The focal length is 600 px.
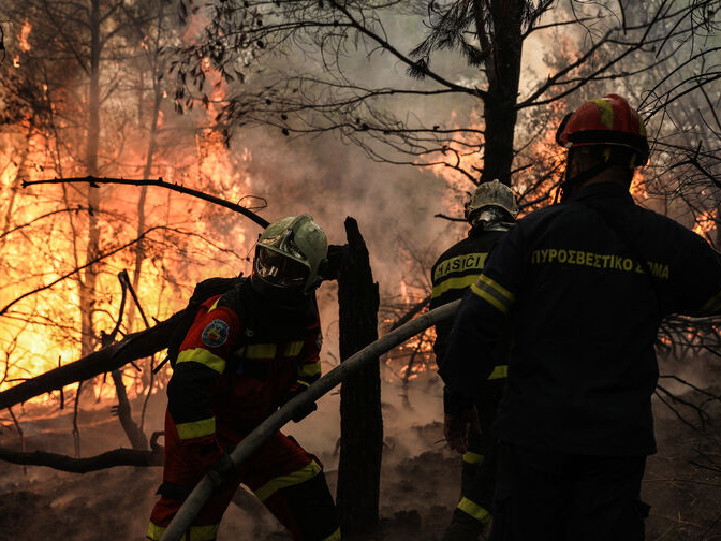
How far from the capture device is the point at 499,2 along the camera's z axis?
14.5 ft

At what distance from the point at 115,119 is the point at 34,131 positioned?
4.37 meters

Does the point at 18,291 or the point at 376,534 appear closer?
the point at 376,534

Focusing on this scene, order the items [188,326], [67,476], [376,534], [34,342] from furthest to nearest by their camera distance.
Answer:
[34,342]
[67,476]
[376,534]
[188,326]

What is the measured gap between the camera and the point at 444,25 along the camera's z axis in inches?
162

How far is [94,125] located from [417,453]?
45.2 feet

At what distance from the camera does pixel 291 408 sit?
9.83ft

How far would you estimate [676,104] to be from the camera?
2228cm

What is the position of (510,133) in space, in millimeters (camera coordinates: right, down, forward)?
(1439, -1313, 5640)

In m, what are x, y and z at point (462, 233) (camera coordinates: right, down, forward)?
(4.14, -1.49, 23.81)

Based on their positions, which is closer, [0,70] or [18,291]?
[0,70]

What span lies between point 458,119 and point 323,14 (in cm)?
2570

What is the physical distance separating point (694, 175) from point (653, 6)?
791 inches

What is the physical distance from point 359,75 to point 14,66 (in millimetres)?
16074

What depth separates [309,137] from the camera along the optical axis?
2507 cm

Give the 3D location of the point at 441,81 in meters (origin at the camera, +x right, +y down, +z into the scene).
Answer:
(0.76, -1.77, 5.54)

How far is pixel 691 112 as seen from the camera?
21.6 meters

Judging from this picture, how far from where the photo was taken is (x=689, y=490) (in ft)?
16.1

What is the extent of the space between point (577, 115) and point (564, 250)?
0.62 meters

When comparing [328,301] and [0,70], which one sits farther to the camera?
[328,301]

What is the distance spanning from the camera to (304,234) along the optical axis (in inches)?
130

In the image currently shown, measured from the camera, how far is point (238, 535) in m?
6.03

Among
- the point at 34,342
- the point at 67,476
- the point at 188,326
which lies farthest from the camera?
the point at 34,342
